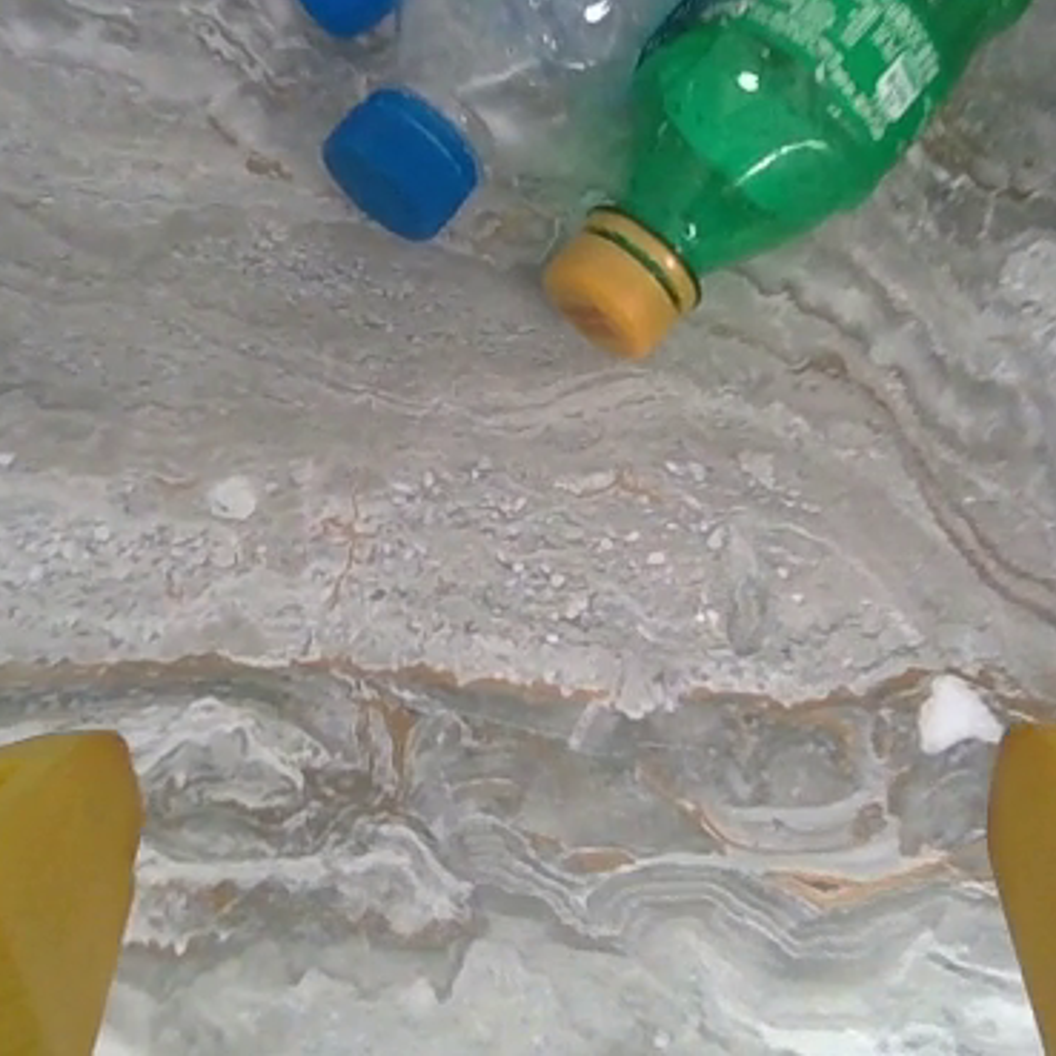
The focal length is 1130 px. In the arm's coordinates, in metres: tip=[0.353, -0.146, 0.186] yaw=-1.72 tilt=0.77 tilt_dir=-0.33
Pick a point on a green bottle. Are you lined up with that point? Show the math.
Green bottle: pixel (831, 10)
Spot straight below the gripper: (426, 754)
Error right in the image ≈ 0.078 m
Error up in the image ≈ 0.154 m
Image right, in the arm's axes = (cos(yaw), sin(yaw)) = (cos(-1.72), sin(-1.72)) = (-0.149, -0.989)
Image up, in the arm's axes = (-sin(yaw), cos(yaw)) = (0.989, -0.149)
Move = error right * image right + error up * image up = 0.078 * (-0.149, -0.989) + 0.154 * (0.989, -0.149) = (0.141, -0.100) m
New position = tip + move = (0.353, -0.146) + (0.141, -0.100) = (0.494, -0.246) m
Distance to move = sqrt(0.141^2 + (-0.100)^2) = 0.173 m
Lined up (within 0.02 m)? 0.173 >= 0.02, so no
